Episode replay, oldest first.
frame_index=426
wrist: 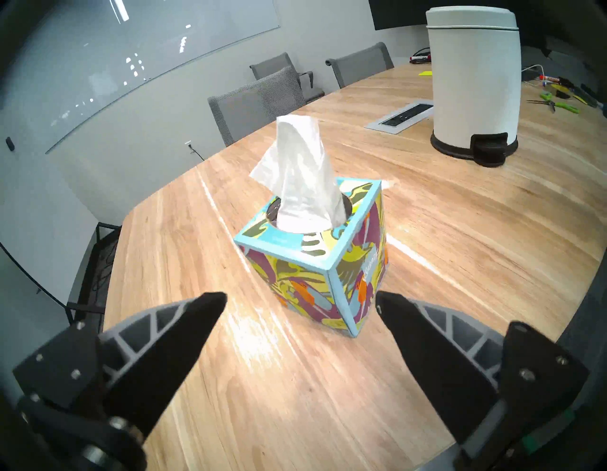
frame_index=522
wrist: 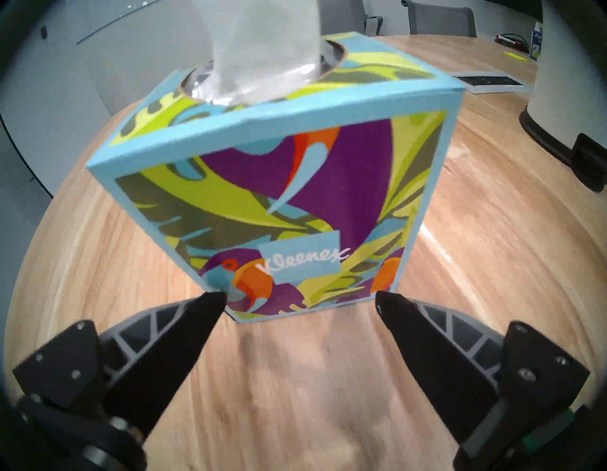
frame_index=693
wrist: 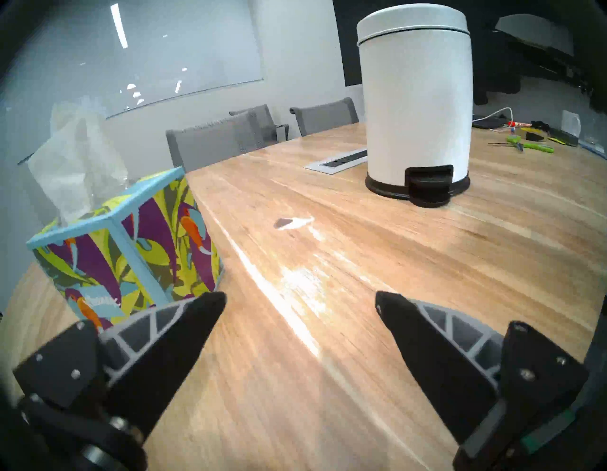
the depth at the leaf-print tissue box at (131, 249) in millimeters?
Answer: 139
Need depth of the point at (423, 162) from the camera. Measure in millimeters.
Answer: 316
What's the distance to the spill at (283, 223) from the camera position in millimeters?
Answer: 357
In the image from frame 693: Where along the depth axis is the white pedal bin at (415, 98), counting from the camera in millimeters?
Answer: 278
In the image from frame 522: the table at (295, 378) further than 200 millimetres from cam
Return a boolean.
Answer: false
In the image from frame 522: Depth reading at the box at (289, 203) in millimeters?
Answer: 78
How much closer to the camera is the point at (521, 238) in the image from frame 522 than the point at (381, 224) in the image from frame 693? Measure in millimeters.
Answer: 141
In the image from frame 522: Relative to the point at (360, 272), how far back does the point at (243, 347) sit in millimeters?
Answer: 24
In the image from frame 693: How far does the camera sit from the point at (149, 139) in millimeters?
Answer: 2120
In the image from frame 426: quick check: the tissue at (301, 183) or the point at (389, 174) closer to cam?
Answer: tissue at (301, 183)
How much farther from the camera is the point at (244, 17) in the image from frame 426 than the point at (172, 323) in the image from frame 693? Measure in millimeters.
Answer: 1901
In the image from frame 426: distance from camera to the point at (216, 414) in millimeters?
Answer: 228
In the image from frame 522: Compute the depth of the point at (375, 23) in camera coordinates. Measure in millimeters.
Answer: 1782
